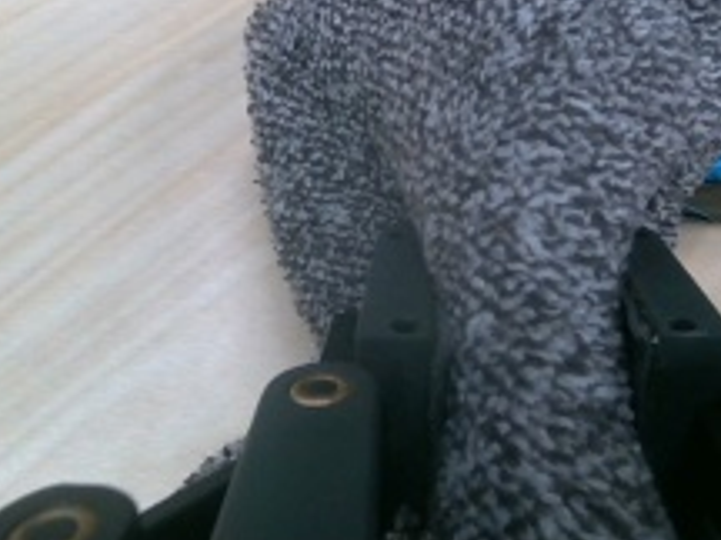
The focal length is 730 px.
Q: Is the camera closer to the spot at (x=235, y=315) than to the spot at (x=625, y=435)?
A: no
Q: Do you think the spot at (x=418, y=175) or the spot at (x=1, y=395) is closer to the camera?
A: spot at (x=418, y=175)
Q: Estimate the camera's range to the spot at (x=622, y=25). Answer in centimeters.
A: 9.1
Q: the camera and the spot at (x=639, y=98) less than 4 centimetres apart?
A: no
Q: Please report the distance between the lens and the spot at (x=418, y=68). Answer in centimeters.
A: 9.6
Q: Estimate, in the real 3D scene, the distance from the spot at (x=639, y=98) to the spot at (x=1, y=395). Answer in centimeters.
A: 12.6
